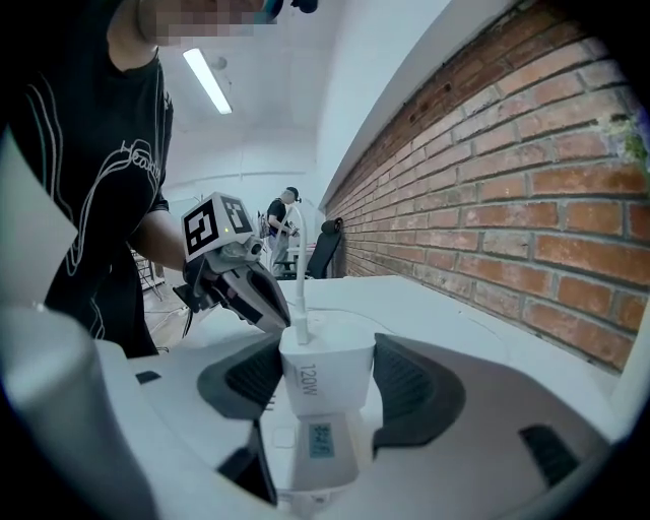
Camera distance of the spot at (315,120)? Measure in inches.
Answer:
93.0
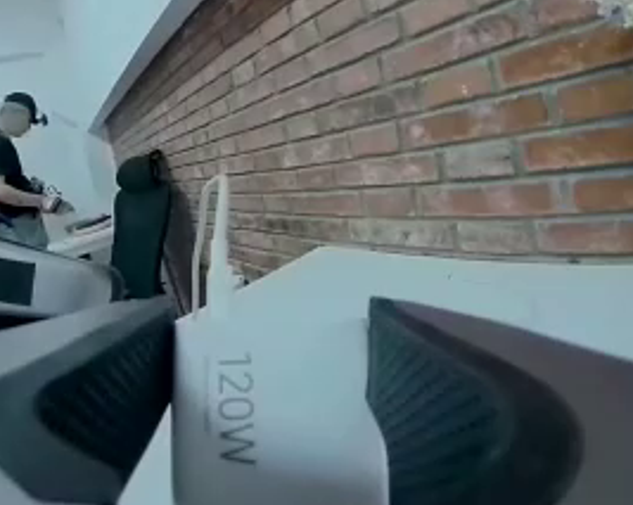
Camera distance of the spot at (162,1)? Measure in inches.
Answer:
28.3
